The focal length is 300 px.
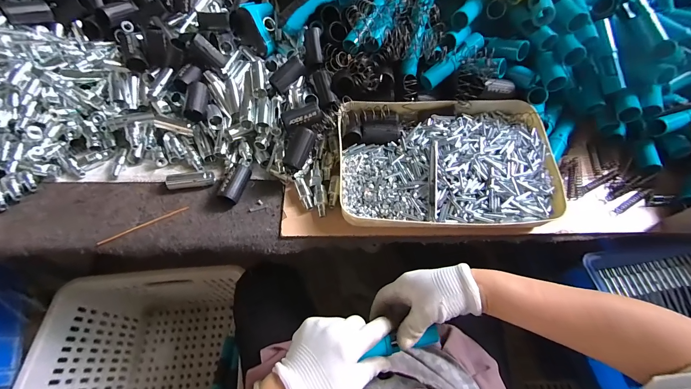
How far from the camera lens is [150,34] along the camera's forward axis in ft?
1.70

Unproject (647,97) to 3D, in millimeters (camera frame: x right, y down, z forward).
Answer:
(484, -156, 479)

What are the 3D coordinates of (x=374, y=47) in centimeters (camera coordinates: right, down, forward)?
(5.0, -24.9, 50.5)

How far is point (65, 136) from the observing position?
51.4cm

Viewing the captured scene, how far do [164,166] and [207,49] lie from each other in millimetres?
219

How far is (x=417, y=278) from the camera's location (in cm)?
36.6

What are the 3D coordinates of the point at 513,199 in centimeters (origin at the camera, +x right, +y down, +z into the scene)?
(23.6, 0.7, 42.0)

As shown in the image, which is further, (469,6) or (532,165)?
(469,6)

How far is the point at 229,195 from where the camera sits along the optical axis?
45.4cm

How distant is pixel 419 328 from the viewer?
343 mm

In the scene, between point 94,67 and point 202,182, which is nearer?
point 202,182

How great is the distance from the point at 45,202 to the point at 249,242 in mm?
342

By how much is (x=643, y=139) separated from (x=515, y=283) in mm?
397

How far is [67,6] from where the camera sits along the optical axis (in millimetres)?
564

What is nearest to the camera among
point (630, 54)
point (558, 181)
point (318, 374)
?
point (318, 374)

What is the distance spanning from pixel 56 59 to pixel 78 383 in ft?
2.34

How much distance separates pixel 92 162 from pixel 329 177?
402 millimetres

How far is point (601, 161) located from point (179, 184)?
0.72 meters

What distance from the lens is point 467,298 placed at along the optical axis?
331 millimetres

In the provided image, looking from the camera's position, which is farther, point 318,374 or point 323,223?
point 323,223

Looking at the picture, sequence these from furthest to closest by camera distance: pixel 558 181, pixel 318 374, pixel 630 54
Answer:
pixel 630 54
pixel 558 181
pixel 318 374

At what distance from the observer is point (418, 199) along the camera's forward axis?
0.43 m

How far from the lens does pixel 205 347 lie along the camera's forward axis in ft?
2.91
